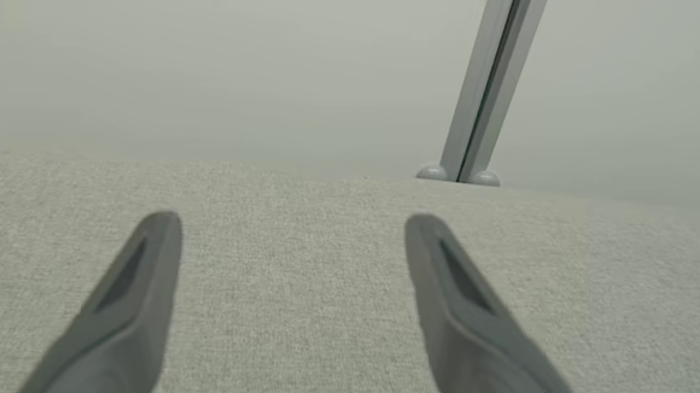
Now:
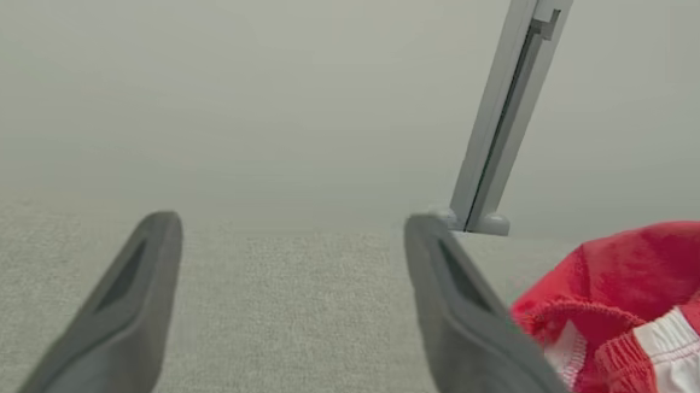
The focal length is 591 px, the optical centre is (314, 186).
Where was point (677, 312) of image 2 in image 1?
moved
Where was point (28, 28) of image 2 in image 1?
out of view
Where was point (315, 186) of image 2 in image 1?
[304, 145]
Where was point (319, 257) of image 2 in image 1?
[300, 201]
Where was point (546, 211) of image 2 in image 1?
[535, 169]
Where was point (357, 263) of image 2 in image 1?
[339, 207]
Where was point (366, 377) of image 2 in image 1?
[342, 310]
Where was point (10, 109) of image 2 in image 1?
out of view
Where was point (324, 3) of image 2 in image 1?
out of view
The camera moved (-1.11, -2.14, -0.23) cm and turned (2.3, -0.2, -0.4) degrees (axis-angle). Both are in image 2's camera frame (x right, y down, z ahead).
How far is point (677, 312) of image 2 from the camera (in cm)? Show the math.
Same point in image 1: it moved, so can't triangulate
Depth by eye: about 24.3 cm
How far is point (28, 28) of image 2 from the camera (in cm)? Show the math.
Same point in image 1: out of view, so can't triangulate
Depth by eye: about 65.3 cm
